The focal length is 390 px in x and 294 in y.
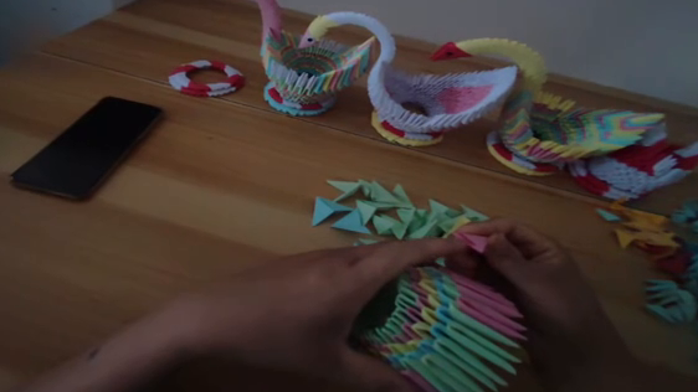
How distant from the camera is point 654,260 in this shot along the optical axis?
49.6cm

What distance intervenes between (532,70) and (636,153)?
0.196 metres

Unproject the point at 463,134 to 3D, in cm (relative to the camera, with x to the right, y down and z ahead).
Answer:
(16.2, -11.6, 57.2)

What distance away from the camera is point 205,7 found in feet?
1.971

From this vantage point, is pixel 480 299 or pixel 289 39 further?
pixel 289 39

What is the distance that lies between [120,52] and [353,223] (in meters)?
0.461

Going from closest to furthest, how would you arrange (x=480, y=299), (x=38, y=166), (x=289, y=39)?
1. (x=480, y=299)
2. (x=38, y=166)
3. (x=289, y=39)

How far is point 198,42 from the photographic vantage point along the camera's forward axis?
54.5 cm

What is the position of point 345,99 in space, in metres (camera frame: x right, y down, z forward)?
(-0.003, -0.182, 0.549)

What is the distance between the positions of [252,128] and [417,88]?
0.230 meters

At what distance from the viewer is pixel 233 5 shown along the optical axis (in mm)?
621

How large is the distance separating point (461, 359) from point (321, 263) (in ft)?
0.297

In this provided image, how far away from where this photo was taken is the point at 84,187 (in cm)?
35.5

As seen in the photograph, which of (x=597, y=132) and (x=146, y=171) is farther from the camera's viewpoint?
(x=597, y=132)

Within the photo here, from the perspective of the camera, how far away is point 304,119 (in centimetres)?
49.8

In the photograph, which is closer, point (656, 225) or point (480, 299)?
point (480, 299)

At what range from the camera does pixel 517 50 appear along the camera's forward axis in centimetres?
38.7

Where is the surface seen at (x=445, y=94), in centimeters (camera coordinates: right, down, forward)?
(12.8, -17.6, 51.2)

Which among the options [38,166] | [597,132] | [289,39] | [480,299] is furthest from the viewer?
[597,132]

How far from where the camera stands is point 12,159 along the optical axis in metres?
0.345

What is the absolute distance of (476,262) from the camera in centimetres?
29.0

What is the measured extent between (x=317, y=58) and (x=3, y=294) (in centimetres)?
44.8

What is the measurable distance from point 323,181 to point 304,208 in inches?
2.01
